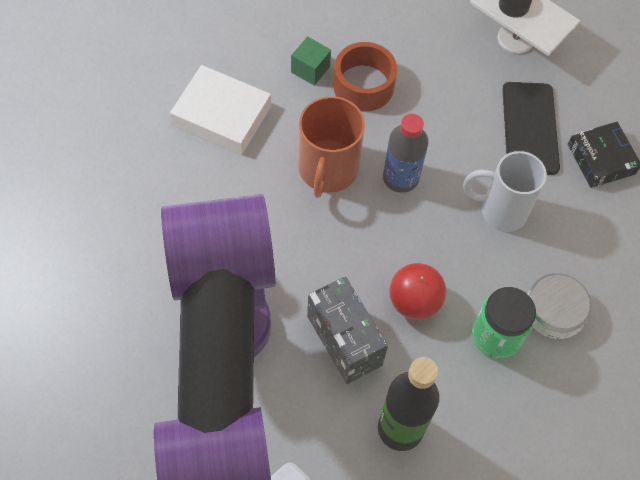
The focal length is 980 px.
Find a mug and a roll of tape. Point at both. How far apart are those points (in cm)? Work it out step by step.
Mug: pixel (330, 133), depth: about 142.0 cm
Roll of tape: pixel (365, 58), depth: about 148.6 cm
Offset in the image plane: about 13.3 cm
Depth offset = 148.6 - 142.0 = 6.6 cm
Total distance = sqrt(offset in the image plane^2 + depth offset^2) = sqrt(13.3^2 + 6.6^2) = 14.8 cm
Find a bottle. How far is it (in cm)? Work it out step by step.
Location: (409, 406)
Opposite edges: (387, 393), (433, 413)
Apparent span = sqrt((433 - 387)^2 + (413 - 393)^2) = 50 px
Real span: about 5.7 cm
Depth = focal length * real span / apparent span = 980 * 5.7 / 50 = 111.7 cm
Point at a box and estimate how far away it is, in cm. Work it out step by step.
Location: (604, 154)
Opposite edges: (577, 162), (631, 146)
Apparent span = sqrt((631 - 577)^2 + (162 - 146)^2) = 56 px
Real span: about 8.2 cm
Depth = focal length * real span / apparent span = 980 * 8.2 / 56 = 143.5 cm
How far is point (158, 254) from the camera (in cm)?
135.1
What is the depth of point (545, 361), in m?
1.300
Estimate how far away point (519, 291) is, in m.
1.240
